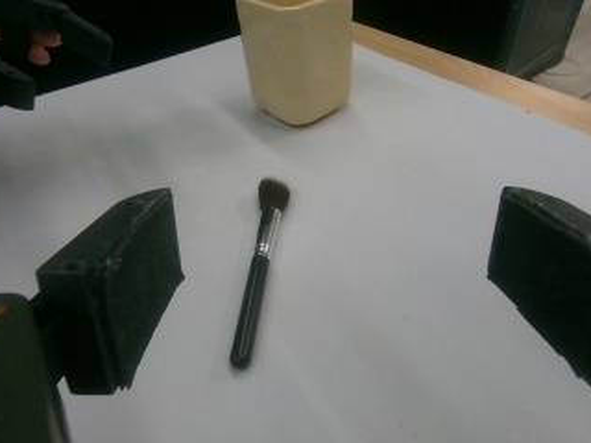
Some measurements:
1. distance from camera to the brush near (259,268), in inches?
About 10.0 inches.
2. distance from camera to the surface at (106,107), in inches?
About 18.1 inches.
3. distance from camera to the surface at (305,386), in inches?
About 8.1 inches.
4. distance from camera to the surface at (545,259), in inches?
About 3.2 inches.
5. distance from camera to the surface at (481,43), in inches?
About 55.4 inches.
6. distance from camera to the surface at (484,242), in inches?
About 10.4 inches.
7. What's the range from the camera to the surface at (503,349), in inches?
About 8.2 inches.
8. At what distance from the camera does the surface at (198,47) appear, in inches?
About 24.2 inches.
